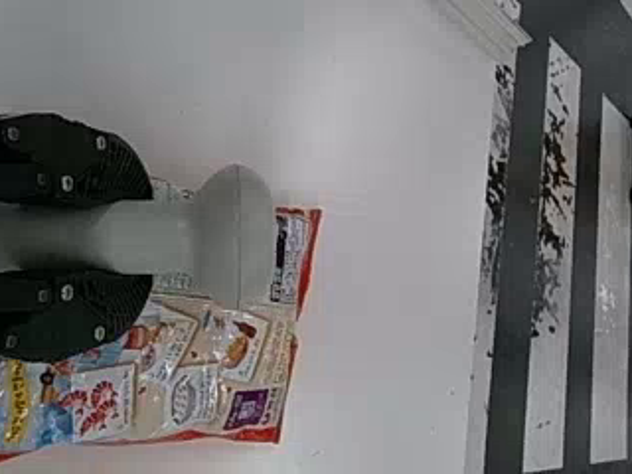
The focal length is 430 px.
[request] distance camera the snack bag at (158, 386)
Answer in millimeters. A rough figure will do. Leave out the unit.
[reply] 224
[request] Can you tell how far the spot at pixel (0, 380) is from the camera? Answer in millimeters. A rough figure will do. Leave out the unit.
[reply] 181
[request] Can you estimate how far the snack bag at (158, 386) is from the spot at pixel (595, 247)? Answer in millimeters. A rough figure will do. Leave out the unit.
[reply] 2986
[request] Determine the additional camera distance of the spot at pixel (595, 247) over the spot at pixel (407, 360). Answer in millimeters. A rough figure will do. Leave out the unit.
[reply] 2221
